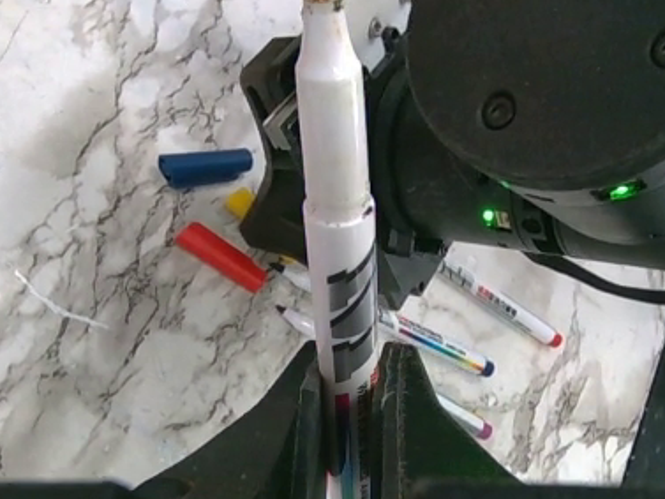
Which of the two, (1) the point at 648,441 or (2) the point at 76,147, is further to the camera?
(1) the point at 648,441

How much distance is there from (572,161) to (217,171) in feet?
0.735

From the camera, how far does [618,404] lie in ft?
1.374

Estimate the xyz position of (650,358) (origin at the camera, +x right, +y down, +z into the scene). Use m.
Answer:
(0.214, 0.074, 0.447)

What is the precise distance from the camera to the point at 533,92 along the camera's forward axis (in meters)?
0.109

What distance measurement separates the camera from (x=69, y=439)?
25.8 cm

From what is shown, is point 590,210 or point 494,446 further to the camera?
point 494,446

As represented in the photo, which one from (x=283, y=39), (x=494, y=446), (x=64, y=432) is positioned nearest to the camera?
(x=283, y=39)

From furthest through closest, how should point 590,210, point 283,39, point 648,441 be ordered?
point 648,441 > point 283,39 > point 590,210

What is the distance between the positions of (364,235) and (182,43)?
0.856ft

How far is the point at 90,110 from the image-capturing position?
0.978 feet

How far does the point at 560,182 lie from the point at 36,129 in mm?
237

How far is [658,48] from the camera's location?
0.098m

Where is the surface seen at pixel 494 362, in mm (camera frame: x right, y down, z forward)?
(90, 63, 375)

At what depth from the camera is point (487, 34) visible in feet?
0.377

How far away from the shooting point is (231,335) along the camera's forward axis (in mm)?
301

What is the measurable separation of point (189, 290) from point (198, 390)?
42 millimetres

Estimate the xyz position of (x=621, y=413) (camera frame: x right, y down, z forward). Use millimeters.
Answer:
(183, 104, 419)

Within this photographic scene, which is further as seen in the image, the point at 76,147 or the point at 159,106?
the point at 159,106

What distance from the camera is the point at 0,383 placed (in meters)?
0.253

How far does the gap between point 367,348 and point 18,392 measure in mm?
187

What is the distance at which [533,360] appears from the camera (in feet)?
1.280

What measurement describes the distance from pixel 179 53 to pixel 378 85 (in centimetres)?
15.1
